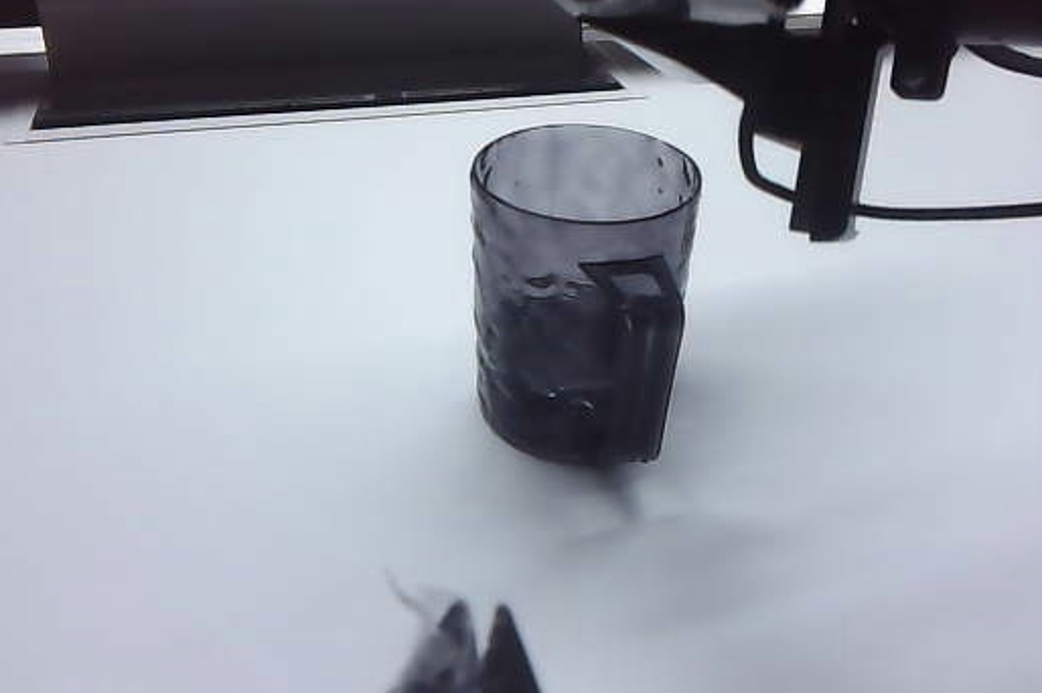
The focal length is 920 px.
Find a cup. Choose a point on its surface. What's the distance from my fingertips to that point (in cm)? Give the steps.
Where the fingertips would meet: pixel (474, 642), depth: about 9.5 cm
Cup: pixel (550, 392), depth: about 30.6 cm
Forward = object depth - fingertip depth = 30.6 - 9.5 = 21.1 cm
Right of the fingertips: about 0.5 cm
Down from the fingertips: about 0.2 cm
Total distance = sqrt(forward^2 + right^2 + down^2) = sqrt(21.1^2 + 0.5^2 + 0.2^2) = 21.1 cm
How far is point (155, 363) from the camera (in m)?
0.36
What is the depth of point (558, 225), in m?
0.27
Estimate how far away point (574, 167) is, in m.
0.34
